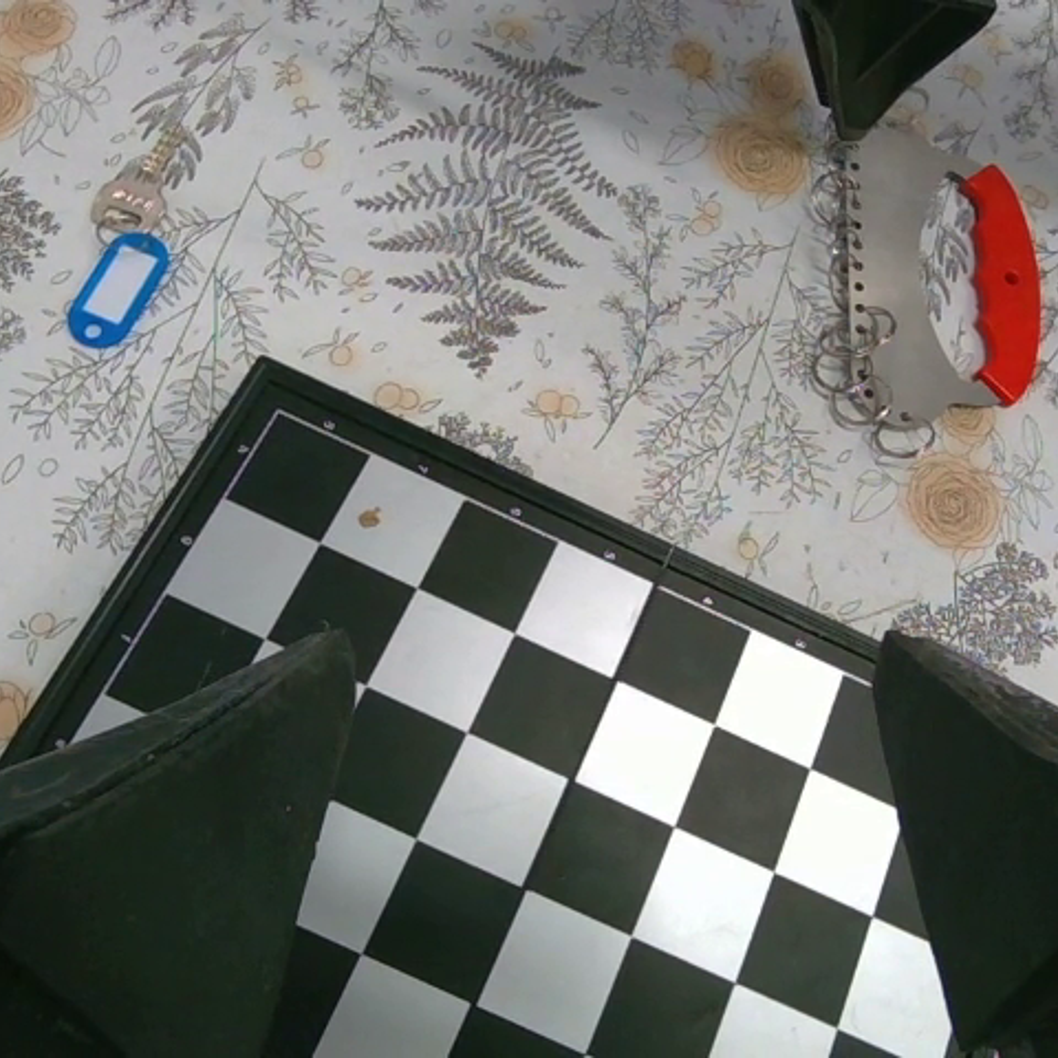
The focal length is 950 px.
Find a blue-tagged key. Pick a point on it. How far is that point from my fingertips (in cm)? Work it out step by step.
Where the fingertips would meet: at (607, 658), depth ≈ 14.9 cm
Blue-tagged key: at (126, 276), depth ≈ 34.8 cm
Forward = object depth - fingertip depth = 34.8 - 14.9 = 19.9 cm
Right of the fingertips ≈ -18.1 cm
Down from the fingertips ≈ -11.6 cm
Total distance = sqrt(forward^2 + right^2 + down^2) = sqrt(19.9^2 + (-18.1)^2 + (-11.6)^2) = 29.3 cm
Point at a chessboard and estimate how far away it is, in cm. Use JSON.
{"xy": [607, 887], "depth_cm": 29.5}
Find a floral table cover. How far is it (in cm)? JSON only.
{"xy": [490, 225], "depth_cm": 38.2}
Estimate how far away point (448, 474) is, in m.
0.327
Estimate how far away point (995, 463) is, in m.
0.387
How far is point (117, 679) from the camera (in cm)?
29.0
